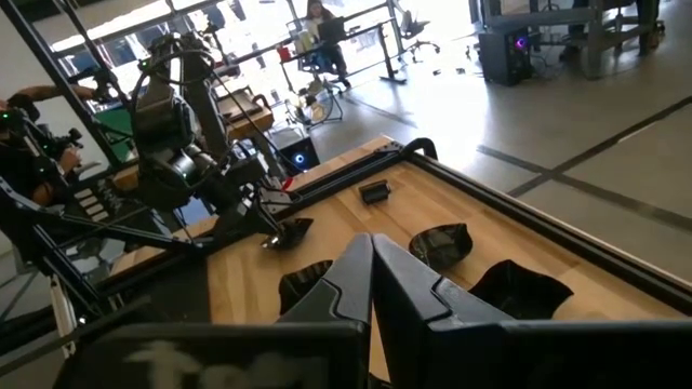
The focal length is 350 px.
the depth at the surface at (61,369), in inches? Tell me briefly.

The depth of the surface at (61,369) is 21.7 inches.

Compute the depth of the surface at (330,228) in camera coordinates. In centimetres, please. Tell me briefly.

The surface at (330,228) appears at a camera distance of 68.4 centimetres.

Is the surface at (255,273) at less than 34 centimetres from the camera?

no

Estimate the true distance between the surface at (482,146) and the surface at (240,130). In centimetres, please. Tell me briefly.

Measured point to point, the surface at (482,146) and the surface at (240,130) are 174.1 centimetres apart.

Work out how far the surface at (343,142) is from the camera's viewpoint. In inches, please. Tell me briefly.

The surface at (343,142) appears at a camera distance of 136.4 inches.

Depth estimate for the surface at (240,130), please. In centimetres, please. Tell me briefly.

Relative to the camera, the surface at (240,130) sits at a depth of 165.9 centimetres.

